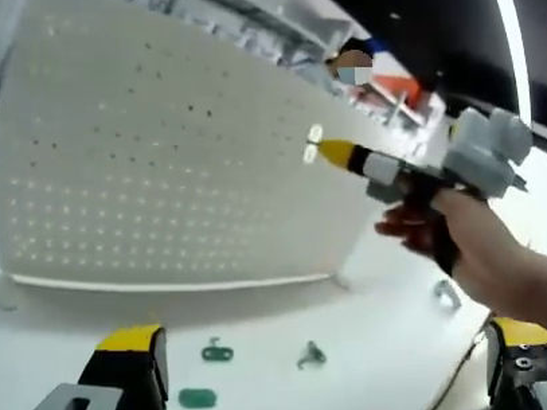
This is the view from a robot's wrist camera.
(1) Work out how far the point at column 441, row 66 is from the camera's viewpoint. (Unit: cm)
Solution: The camera is 324.8 cm from the point at column 441, row 66.
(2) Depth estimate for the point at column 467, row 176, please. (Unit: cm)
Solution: 18.4 cm or so.
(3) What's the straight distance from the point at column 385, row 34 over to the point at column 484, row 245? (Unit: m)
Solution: Roughly 3.917 m.
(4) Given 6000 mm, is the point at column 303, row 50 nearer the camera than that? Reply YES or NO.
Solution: YES
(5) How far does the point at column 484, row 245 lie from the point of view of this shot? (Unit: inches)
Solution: 6.5 in, roughly.
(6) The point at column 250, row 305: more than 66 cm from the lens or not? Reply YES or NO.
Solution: NO
